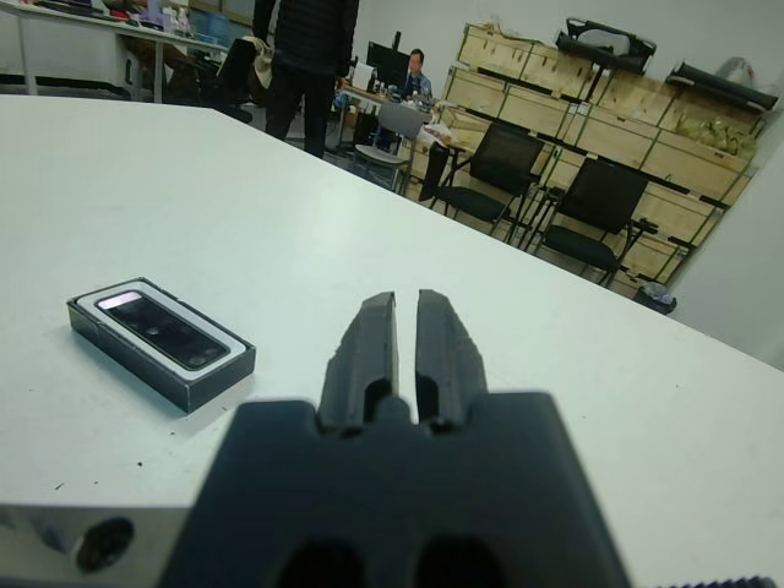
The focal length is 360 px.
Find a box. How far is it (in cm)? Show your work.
Location: (134, 361)
Edges: (133, 373), (184, 303)
Size in pixels = √((184 - 133)² + (373 - 303)²) = 87 px
Physical size ≈ 5.5 cm
Depth = focal length × physical size / size in pixels = 360 × 5.5 / 87 = 22.8 cm
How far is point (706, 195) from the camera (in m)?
2.088
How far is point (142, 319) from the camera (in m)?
0.226
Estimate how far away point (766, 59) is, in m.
1.929
